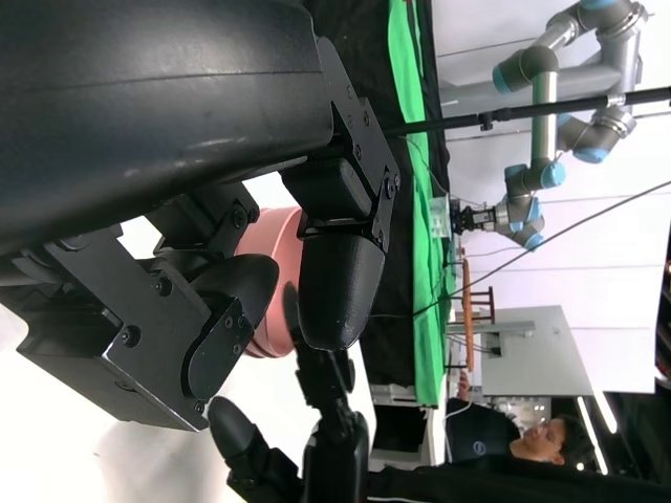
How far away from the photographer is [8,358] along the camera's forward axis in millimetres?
197

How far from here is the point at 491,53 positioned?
7.179 feet

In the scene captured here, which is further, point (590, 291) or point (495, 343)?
point (590, 291)

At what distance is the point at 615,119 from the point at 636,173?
1.823 feet

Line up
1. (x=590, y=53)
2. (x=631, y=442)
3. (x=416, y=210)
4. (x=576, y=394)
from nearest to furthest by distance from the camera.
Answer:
(x=416, y=210) → (x=576, y=394) → (x=590, y=53) → (x=631, y=442)

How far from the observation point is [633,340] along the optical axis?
2.403 metres

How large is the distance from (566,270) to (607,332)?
0.475m

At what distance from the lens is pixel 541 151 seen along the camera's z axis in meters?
1.368

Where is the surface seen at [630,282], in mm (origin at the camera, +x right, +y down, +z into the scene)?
(1606, 171, 2285)

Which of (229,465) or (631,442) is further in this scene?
(631,442)

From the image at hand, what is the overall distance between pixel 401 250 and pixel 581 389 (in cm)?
93.3

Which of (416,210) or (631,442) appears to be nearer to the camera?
(416,210)

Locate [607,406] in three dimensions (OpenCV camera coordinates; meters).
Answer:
(3.226, 1.874, 4.982)

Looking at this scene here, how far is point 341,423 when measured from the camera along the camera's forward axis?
9.55 inches

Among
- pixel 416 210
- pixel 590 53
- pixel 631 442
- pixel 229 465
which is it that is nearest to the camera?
pixel 229 465

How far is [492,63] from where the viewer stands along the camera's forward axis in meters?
2.204

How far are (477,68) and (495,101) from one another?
25.1cm

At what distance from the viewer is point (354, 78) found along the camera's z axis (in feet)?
3.262

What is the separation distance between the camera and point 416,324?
1158mm

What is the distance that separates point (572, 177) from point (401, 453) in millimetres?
1631

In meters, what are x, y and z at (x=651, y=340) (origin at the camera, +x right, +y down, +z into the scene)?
(1.792, 0.512, 2.374)

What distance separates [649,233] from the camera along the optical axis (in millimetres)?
2155

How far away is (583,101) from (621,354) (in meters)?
2.127
